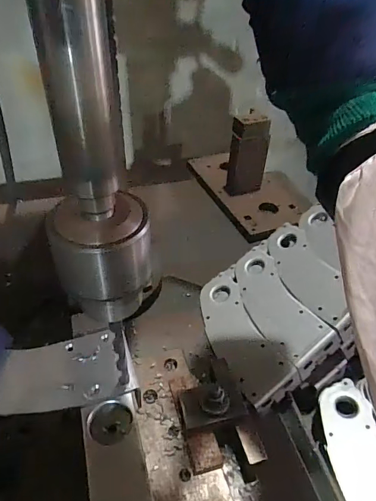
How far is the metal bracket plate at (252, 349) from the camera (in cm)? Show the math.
Endpoints: (205, 283), (279, 401)
Actual span ≈ 17.0 cm
Span in pixels = √((279 - 205)² + (401 - 283)²) = 139 px
Focal length ≈ 390 px
Depth = focal length × actual span / span in pixels = 390 × 17.0 / 139 = 47.7 cm
